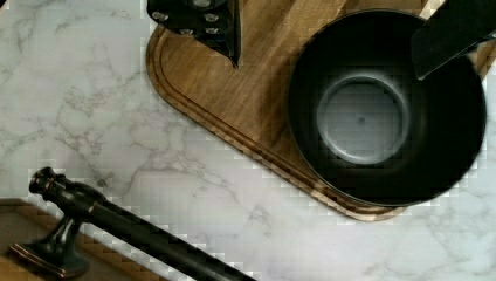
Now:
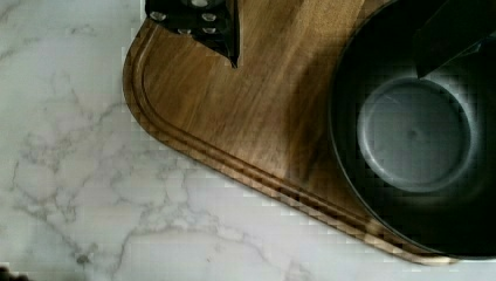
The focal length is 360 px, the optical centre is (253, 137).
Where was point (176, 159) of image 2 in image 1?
[179, 118]
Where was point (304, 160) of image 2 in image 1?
[274, 130]
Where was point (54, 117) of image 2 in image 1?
[92, 76]
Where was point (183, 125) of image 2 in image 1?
[186, 93]
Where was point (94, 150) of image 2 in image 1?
[119, 104]
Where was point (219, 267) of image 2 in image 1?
[201, 202]
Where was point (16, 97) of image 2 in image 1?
[66, 58]
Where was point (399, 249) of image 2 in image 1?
[336, 203]
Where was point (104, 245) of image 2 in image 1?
[119, 174]
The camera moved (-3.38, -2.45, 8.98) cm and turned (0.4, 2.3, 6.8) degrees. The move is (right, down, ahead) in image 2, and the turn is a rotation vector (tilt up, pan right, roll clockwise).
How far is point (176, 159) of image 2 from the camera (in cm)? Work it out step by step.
Same point in image 1: (179, 118)
Lens distortion: small
Corrected for the turn = (179, 118) rotated by (-0.4, -2.3, -6.8) degrees = (162, 130)
Disparity in y = 130 - 159 = -29 px
Pixels from centre = 130 - 137 = -7 px
Depth = (focal length * move down - pixels from centre * move ahead) / disparity = (360 * (-2.45) - (-7) * 8.98) / (-29) = (-882 - (-62.86)) / (-29) = -819.14 / (-29) = 28.2 cm
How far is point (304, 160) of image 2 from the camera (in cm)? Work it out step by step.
Same point in image 1: (274, 130)
Lens distortion: small
Corrected for the turn = (274, 130) rotated by (-0.4, -2.3, -6.8) degrees = (259, 131)
Disparity in x = 259 - 304 = -45 px
Pixels from centre = 259 - 253 = 6 px
Depth = (focal length * move right - pixels from centre * move ahead) / disparity = (360 * (-3.38) - 6 * 8.98) / (-45) = (-1216.8 - 53.88) / (-45) = -1270.68 / (-45) = 28.2 cm
